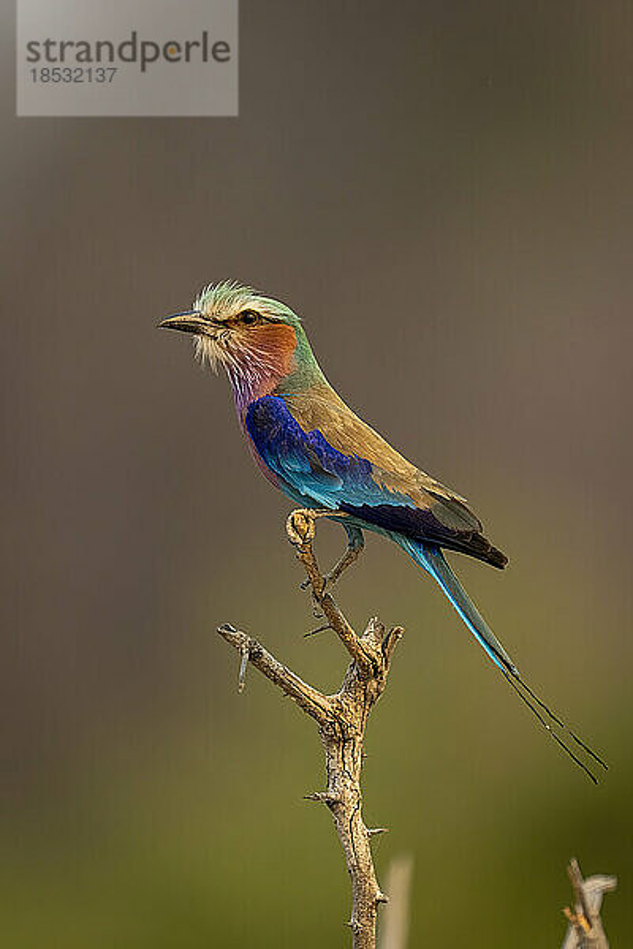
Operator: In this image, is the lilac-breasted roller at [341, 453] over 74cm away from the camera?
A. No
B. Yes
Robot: B. Yes
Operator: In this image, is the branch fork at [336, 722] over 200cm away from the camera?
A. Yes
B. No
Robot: B. No
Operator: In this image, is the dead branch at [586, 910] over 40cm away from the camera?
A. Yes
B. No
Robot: A. Yes
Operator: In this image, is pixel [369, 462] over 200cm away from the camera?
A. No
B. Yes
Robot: A. No
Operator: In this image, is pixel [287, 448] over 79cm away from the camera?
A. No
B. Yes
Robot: B. Yes
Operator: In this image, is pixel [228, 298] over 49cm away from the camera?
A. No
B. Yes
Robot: B. Yes
